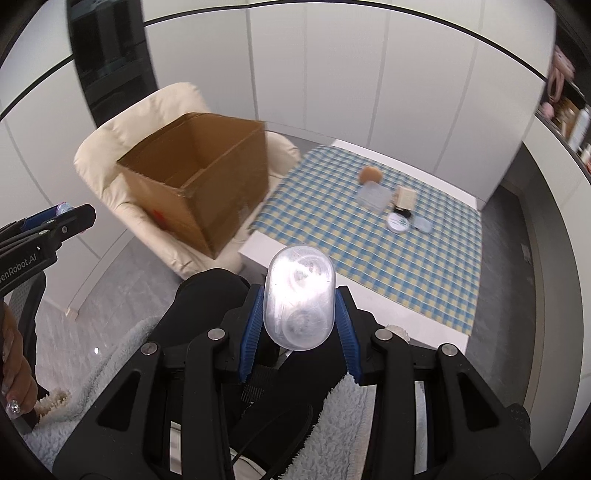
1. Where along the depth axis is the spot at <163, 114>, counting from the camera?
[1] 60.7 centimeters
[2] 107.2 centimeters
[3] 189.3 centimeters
[1]
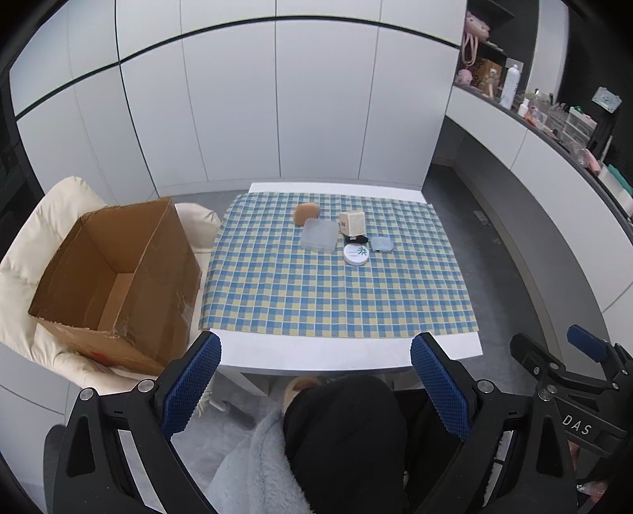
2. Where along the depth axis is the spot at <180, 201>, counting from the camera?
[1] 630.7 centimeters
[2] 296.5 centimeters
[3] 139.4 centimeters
[3]
